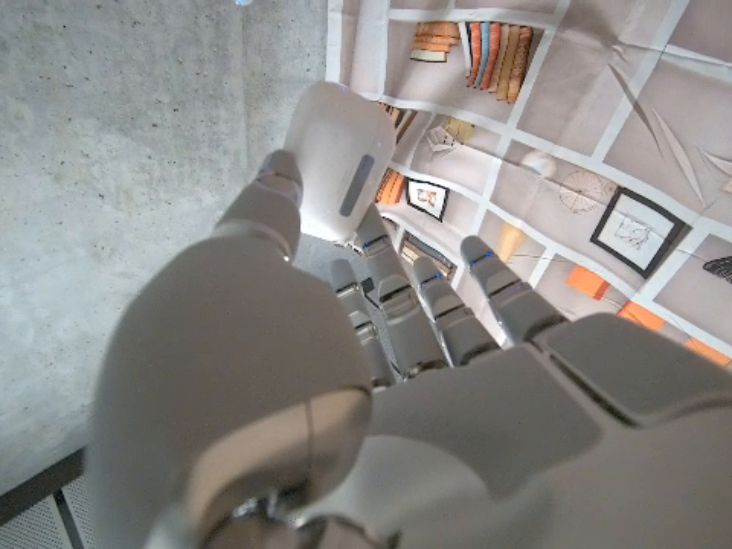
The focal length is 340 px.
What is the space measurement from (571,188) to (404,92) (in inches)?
15.85

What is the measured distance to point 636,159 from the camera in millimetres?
512

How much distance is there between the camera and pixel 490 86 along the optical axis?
0.617m

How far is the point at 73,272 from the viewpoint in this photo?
796 mm

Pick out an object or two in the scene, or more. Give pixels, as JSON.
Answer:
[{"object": "case", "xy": [337, 145]}]

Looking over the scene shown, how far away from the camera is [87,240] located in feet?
2.569

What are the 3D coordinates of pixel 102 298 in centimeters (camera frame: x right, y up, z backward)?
(-66.5, -5.6, -88.2)

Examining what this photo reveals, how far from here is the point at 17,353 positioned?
31.59 inches

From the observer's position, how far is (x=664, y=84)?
46.4 cm

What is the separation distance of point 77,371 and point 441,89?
1.130m

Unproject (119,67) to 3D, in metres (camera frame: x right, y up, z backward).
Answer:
(-0.461, 0.356, -0.661)

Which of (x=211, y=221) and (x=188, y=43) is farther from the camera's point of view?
(x=211, y=221)

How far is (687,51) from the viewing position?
0.438 meters

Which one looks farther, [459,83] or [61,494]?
[61,494]

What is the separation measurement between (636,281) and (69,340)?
1.247m

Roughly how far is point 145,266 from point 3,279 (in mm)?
261

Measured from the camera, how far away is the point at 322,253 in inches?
59.36

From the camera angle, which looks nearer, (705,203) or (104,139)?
(705,203)
